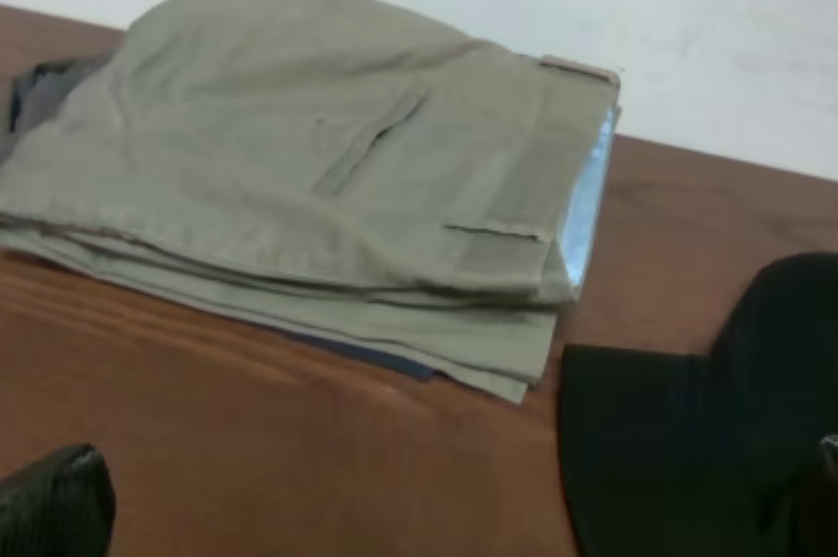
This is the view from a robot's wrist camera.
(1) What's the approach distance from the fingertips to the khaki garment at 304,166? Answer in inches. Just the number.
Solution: 10.7
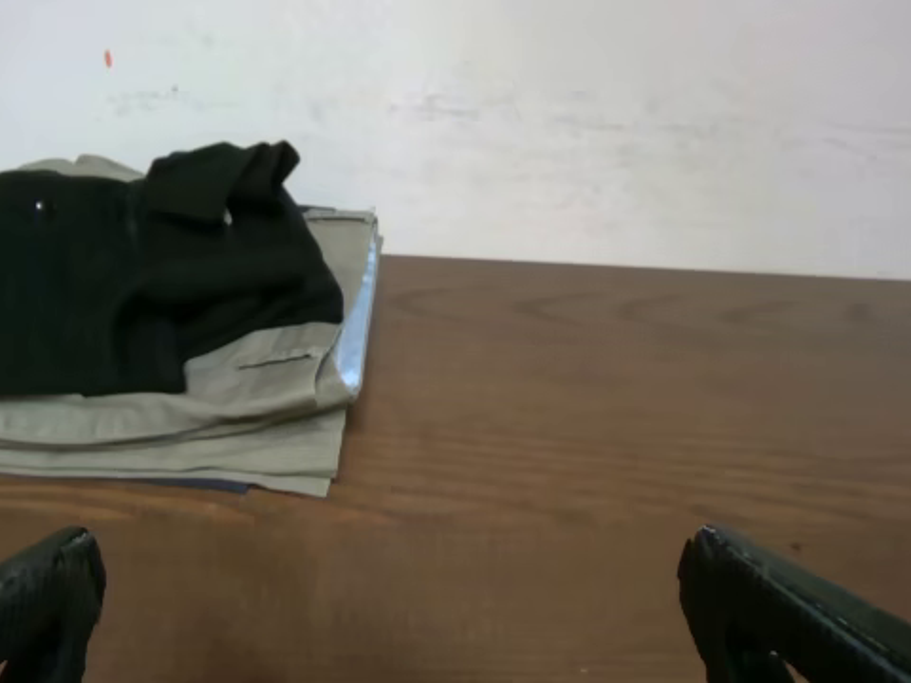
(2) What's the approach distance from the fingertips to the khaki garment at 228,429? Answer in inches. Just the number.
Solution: 7.8
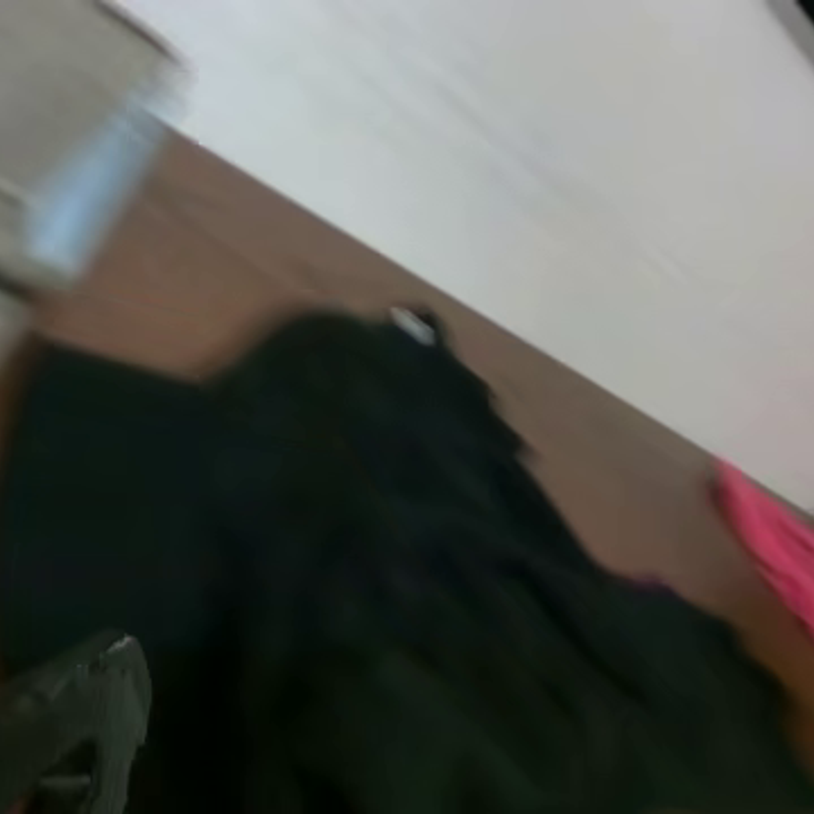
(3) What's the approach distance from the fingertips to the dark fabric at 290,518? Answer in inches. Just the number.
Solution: 7.2
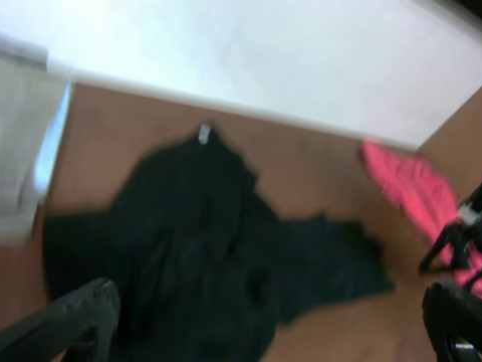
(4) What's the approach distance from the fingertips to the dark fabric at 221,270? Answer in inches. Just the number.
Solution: 9.1
